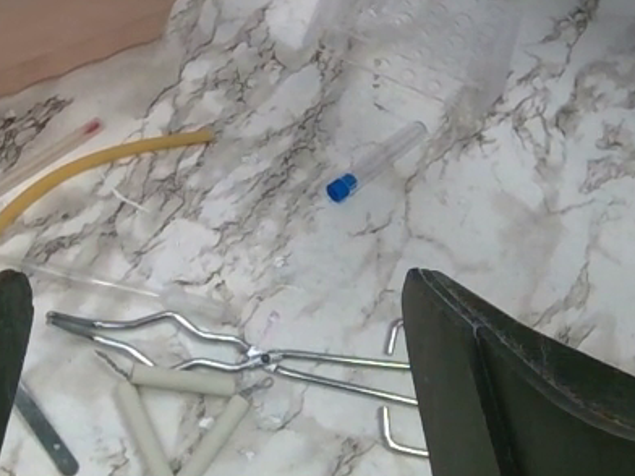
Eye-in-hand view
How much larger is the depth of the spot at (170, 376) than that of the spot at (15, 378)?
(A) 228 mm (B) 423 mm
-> A
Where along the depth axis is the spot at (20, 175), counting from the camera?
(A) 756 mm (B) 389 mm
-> B
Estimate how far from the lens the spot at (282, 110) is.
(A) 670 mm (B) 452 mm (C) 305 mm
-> B
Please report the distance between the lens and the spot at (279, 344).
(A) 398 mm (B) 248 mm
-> A
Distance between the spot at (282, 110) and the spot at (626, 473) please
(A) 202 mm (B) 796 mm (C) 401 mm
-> C
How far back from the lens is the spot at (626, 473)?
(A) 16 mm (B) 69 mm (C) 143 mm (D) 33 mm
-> B
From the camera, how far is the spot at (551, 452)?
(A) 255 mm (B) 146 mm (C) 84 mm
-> C
